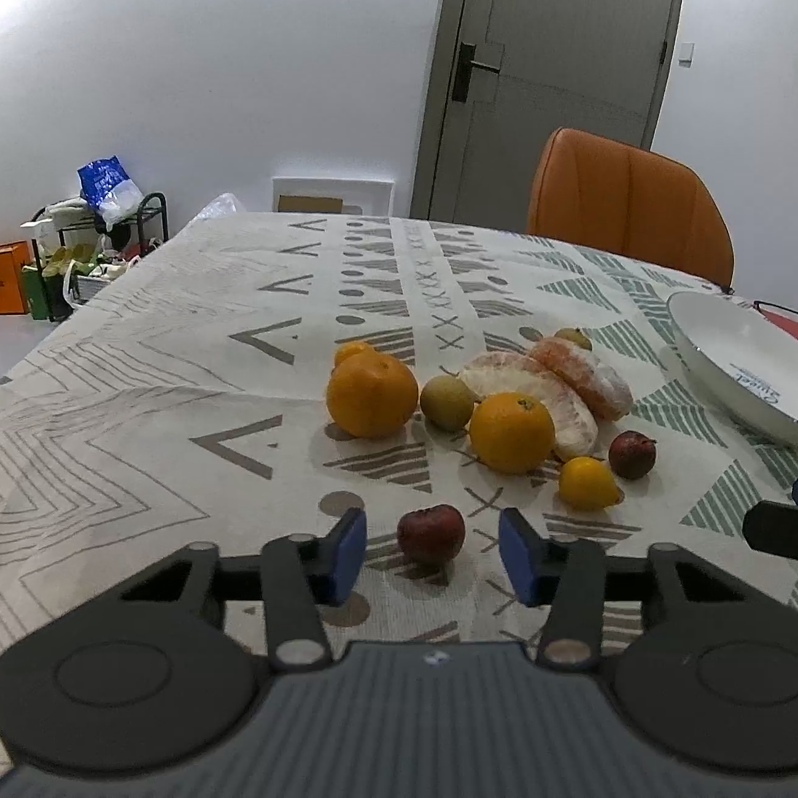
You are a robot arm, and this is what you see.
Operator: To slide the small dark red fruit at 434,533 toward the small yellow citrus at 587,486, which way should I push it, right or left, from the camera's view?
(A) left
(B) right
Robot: (B)
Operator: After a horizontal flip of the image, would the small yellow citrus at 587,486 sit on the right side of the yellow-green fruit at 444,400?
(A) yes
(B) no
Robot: (B)
